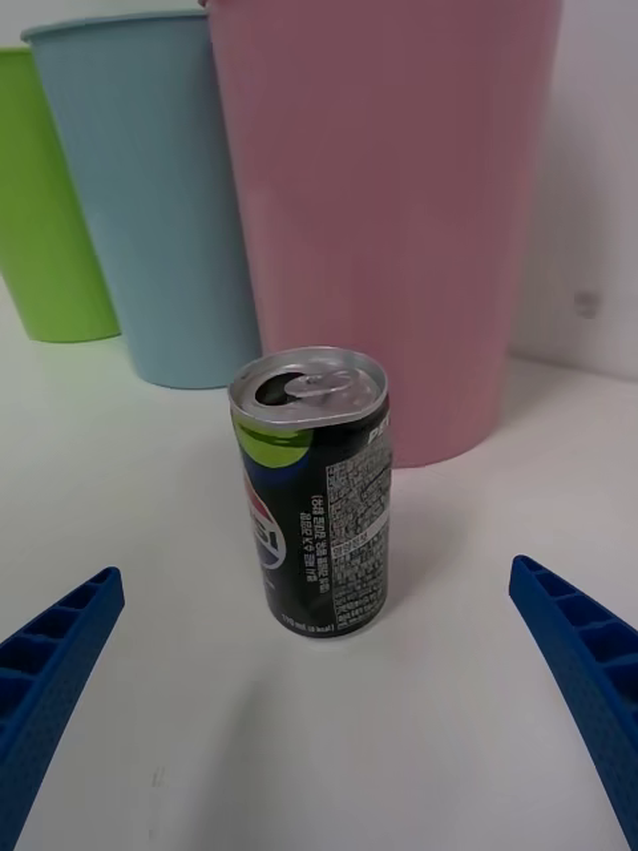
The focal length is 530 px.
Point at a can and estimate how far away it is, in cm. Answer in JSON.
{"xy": [315, 447], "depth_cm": 15.4}
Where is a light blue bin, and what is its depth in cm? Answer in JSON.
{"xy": [140, 125], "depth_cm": 28.7}
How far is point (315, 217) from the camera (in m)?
0.225
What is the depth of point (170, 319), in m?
0.356
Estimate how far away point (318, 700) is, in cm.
18.6
